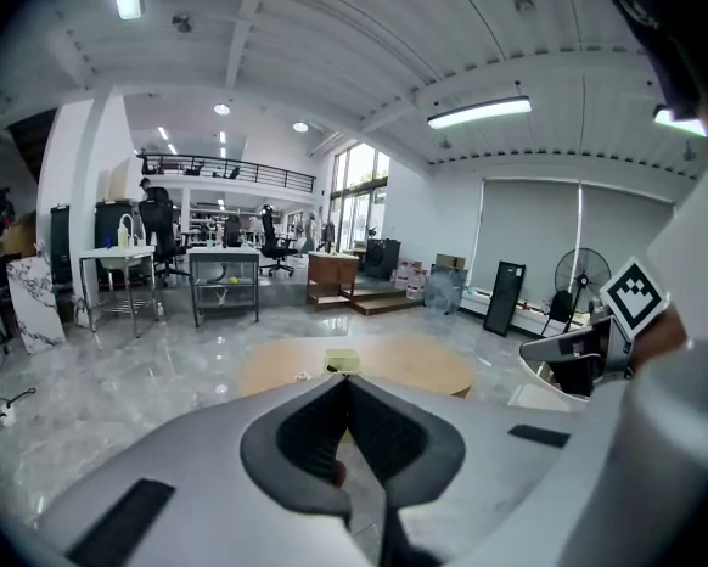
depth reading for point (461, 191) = 3.16 m.
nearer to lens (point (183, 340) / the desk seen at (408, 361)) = The desk seen at (408, 361).
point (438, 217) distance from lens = 3.58 m.
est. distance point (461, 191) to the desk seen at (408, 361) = 3.70 m.
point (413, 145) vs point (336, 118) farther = Point (413, 145).
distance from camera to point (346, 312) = 2.53 m.
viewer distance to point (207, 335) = 1.41 m.
